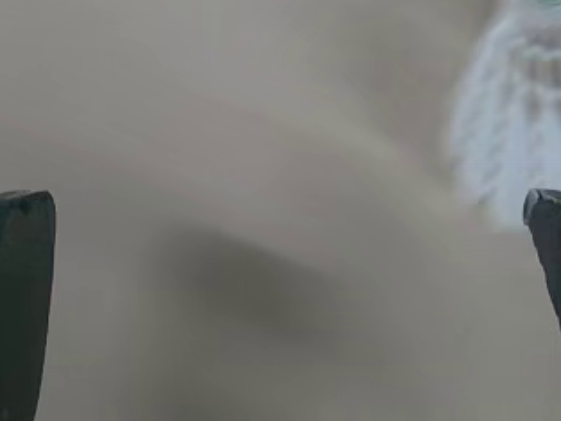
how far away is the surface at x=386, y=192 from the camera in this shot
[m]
roughly 0.164m
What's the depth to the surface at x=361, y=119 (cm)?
roughly 17.4cm
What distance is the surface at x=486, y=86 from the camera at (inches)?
roughly 6.9in
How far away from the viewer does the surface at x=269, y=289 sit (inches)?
roughly 5.4in
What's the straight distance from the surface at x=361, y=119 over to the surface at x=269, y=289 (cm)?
roughly 5.7cm
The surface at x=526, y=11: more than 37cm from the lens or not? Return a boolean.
false
